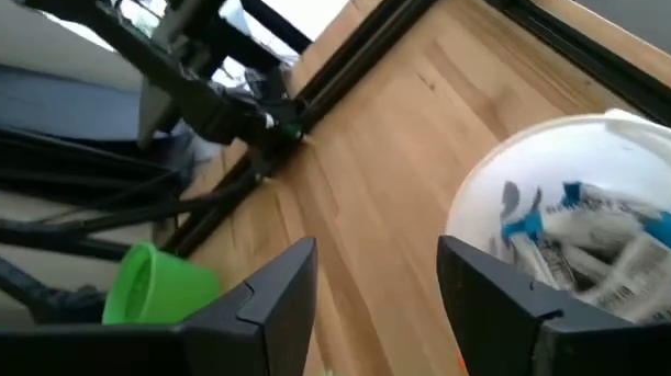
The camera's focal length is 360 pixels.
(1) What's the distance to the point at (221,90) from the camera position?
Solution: 51.7 cm
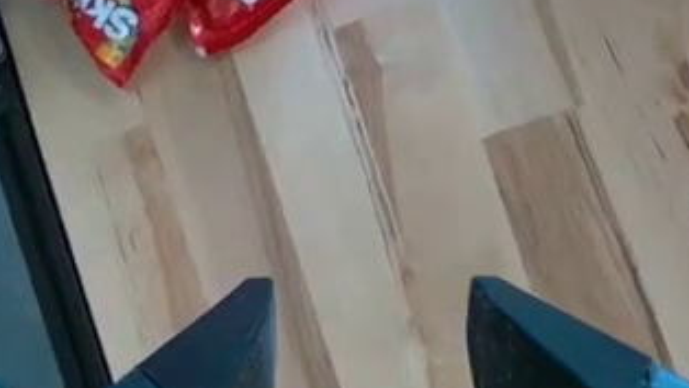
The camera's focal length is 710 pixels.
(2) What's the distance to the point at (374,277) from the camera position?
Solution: 30.1 cm
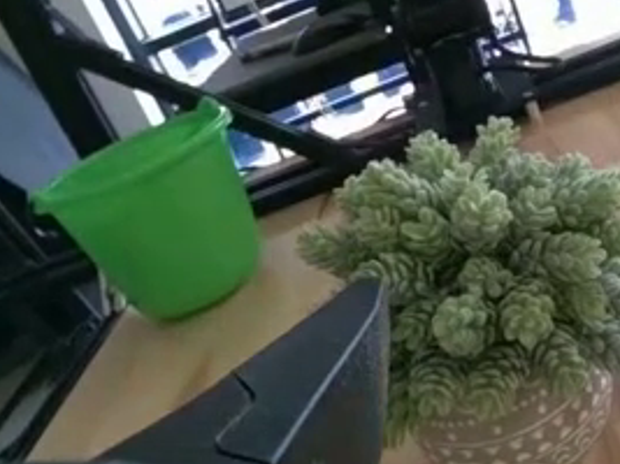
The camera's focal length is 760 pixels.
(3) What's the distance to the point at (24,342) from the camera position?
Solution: 347.0 cm
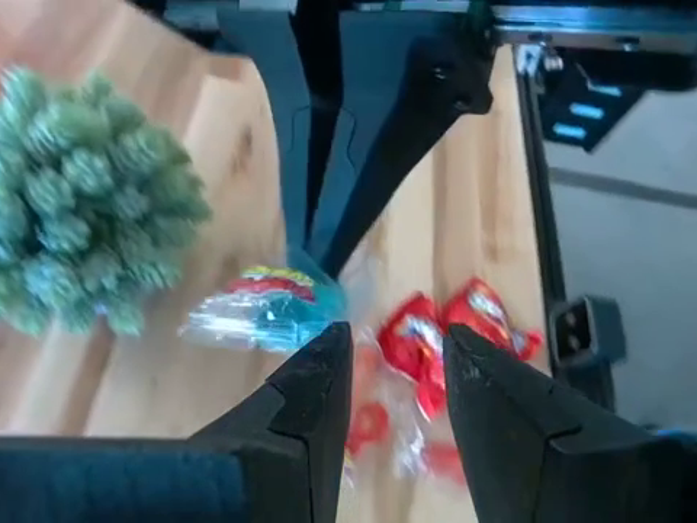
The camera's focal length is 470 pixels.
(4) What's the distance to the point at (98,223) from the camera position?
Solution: 23.9 cm
